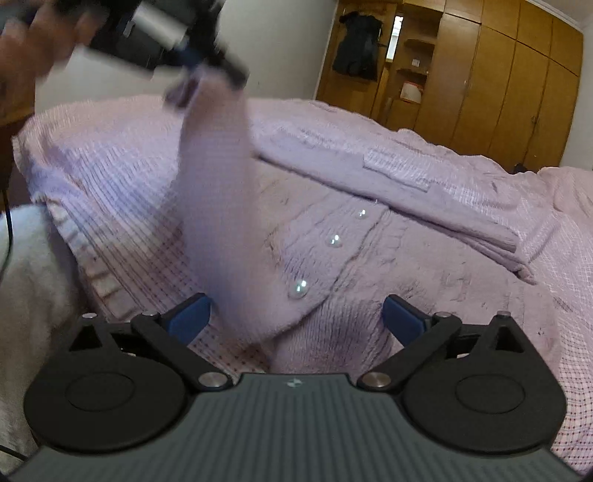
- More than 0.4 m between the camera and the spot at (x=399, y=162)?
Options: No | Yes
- Yes
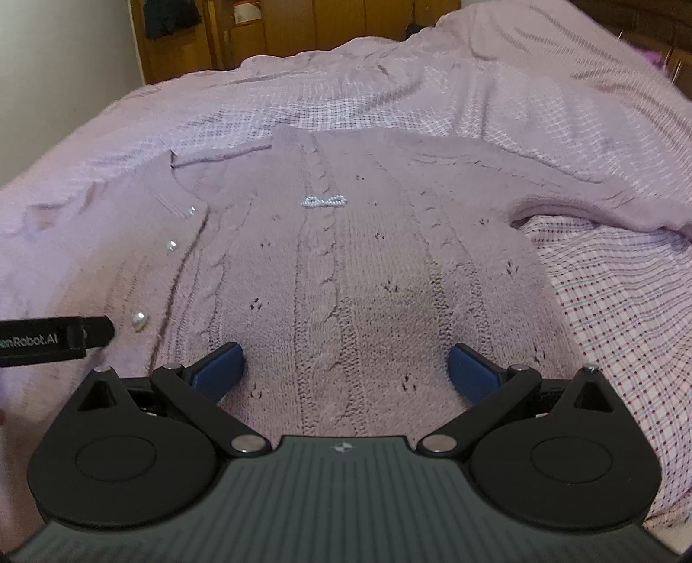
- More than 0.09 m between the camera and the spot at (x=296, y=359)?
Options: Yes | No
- Yes
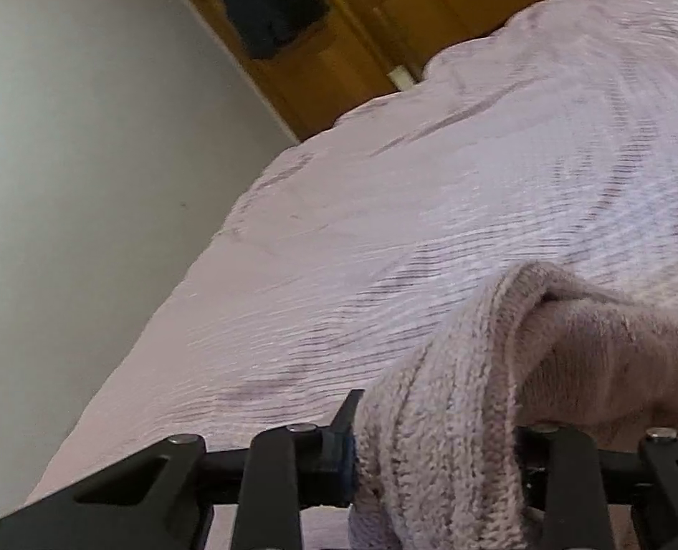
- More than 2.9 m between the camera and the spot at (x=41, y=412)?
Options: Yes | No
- No
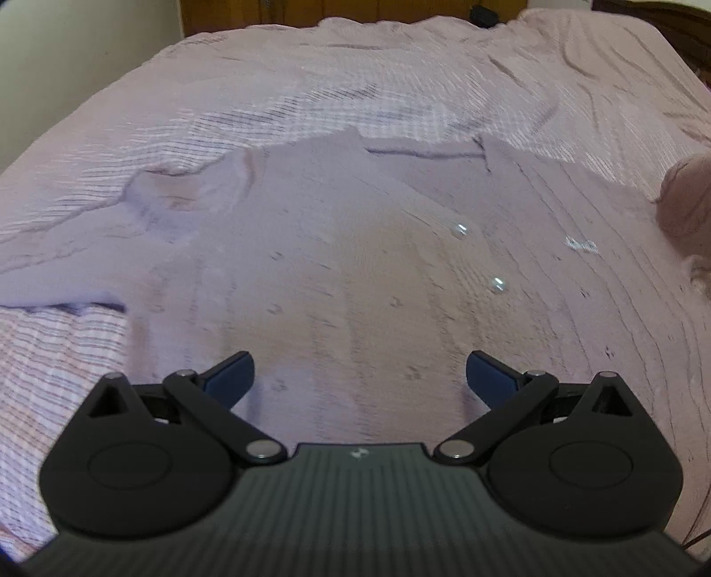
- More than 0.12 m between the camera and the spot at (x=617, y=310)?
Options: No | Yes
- Yes
